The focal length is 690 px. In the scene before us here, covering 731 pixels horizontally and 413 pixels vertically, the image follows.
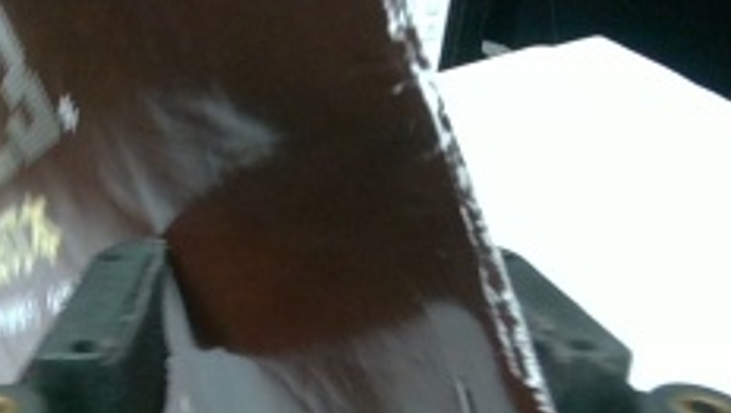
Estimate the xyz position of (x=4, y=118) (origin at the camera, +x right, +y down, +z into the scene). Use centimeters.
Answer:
(-8.3, -2.1, 14.7)

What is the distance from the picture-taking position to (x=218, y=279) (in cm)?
9.7

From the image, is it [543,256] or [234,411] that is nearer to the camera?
[234,411]

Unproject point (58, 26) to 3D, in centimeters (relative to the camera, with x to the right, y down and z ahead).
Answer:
(-5.1, -3.0, 10.8)

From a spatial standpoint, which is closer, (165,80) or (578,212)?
(165,80)

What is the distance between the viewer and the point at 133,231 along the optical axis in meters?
0.114

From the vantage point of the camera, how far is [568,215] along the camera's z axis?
443 mm

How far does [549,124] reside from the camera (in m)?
0.526

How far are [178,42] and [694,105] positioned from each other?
551mm

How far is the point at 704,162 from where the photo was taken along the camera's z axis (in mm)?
503

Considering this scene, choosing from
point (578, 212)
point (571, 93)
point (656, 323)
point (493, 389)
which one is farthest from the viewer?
point (571, 93)

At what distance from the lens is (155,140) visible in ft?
0.319

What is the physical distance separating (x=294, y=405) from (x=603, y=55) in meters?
0.591

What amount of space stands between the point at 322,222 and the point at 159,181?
3.4 cm

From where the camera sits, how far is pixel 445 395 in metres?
0.076

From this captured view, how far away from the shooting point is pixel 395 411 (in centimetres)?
8.1

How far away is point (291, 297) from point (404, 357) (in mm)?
18

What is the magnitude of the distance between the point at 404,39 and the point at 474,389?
0.135 feet

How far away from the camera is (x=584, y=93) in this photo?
0.569m

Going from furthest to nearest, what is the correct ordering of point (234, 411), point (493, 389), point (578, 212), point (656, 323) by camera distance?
point (578, 212) → point (656, 323) → point (234, 411) → point (493, 389)

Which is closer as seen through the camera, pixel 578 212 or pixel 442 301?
pixel 442 301

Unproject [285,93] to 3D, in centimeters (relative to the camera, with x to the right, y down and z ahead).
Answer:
(-1.0, -1.3, 8.1)

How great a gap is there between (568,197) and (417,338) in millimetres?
401
